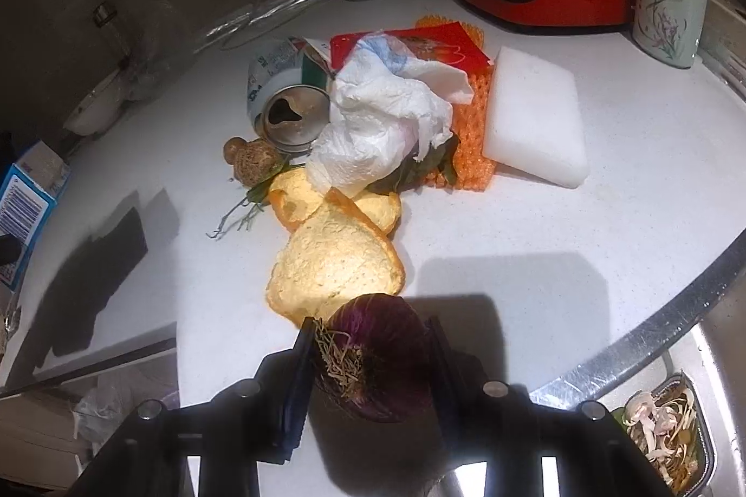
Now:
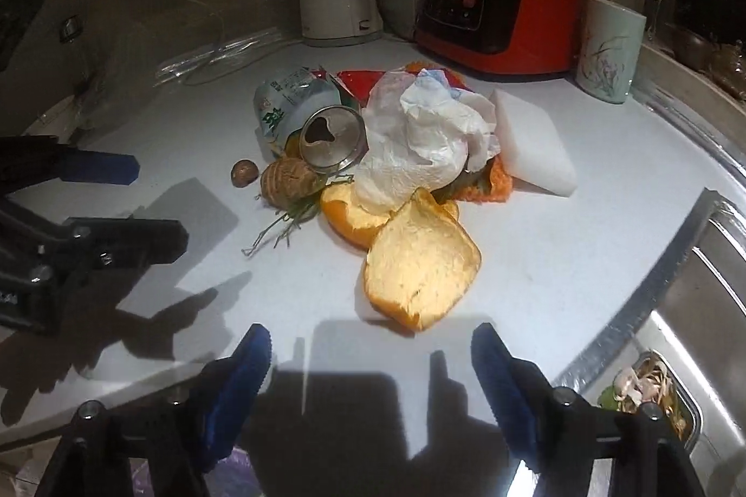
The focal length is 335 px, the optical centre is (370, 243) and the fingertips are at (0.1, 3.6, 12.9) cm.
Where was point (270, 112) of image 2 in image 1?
[254, 90]
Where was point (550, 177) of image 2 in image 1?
[545, 164]
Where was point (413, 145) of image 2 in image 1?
[351, 130]
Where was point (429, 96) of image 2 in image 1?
[362, 74]
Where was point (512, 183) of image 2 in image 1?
[493, 169]
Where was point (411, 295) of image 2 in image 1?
[327, 296]
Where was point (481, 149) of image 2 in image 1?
[420, 135]
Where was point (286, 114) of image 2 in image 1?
[258, 94]
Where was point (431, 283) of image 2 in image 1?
[353, 287]
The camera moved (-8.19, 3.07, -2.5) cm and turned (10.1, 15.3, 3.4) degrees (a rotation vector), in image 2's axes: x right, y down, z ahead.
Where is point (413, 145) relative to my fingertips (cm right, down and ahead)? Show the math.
Match in image 1: (351, 130)
Lens distortion: small
Without the rotation = (351, 130) rotated by (-10.1, -15.3, -3.4) degrees = (255, 193)
Parallax in x = 255 − 413 = -158 px
Pixels from centre = 255 − 370 = -115 px
Depth = (focal length × move right − pixels from centre × move ahead) / parallax = (335 × (-8.19) − (-115) × (-2.5)) / (-158) = (-2743.65 − 287.5) / (-158) = -3031.15 / (-158) = 19.2 cm
Right of the camera ≈ 2.5 cm
Down from the camera ≈ -5.8 cm
From the fingertips = (right, down, depth) − fingertips = (2.5, -5.8, 19.2) − (0.1, 3.6, 12.9) = (2.4, -9.4, 6.3) cm
Between the fingers? no
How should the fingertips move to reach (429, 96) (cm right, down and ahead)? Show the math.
Match in image 1: (362, 74)
Lens distortion: large, but it has little effect on this depth
Without the rotation = (362, 74) rotated by (-10.1, -15.3, -3.4) degrees = (265, 141)
Parallax in x = 265 − 429 = -164 px
Pixels from centre = 265 − 370 = -105 px
Depth = (focal length × move right − pixels from centre × move ahead) / parallax = (335 × (-8.19) − (-105) × (-2.5)) / (-164) = (-2743.65 − 262.5) / (-164) = -3006.15 / (-164) = 18.3 cm
Right of the camera ≈ 3.5 cm
Down from the camera ≈ -8.7 cm
From the fingertips = (right, down, depth) − fingertips = (3.5, -8.7, 18.3) − (0.1, 3.6, 12.9) = (3.4, -12.3, 5.4) cm
Between the fingers? no
